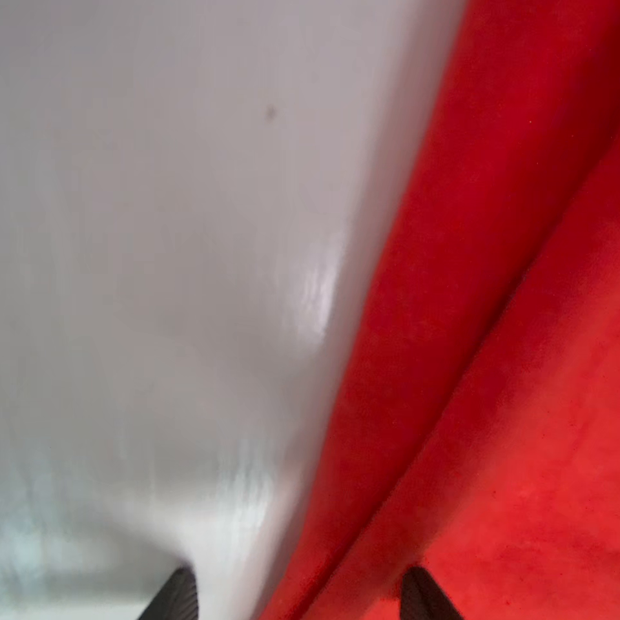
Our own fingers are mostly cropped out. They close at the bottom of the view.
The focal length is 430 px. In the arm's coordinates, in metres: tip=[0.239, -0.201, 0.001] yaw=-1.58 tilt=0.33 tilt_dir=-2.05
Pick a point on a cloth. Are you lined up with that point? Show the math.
Cloth: at (616, 406)
Going straight down, the gripper lands at: (281, 592)
Error right in the picture ≈ 0.069 m
Error up in the picture ≈ 0.037 m
Picture right, in the arm's axes = (cos(yaw), sin(yaw)) = (cos(-1.58), sin(-1.58)) = (-0.009, -1.000)
Picture up, in the arm's axes = (-sin(yaw), cos(yaw)) = (1.000, -0.009)
Move = error right · picture right + error up · picture up = 0.069 · (-0.009, -1.000) + 0.037 · (1.000, -0.009) = (0.036, -0.069) m
New position = tip + move = (0.239, -0.201) + (0.036, -0.069) = (0.275, -0.270) m
Distance to move = √(0.036² + (-0.069)²) = 0.078 m
Lined up (within 0.02 m)? 0.078 ≥ 0.02, so no
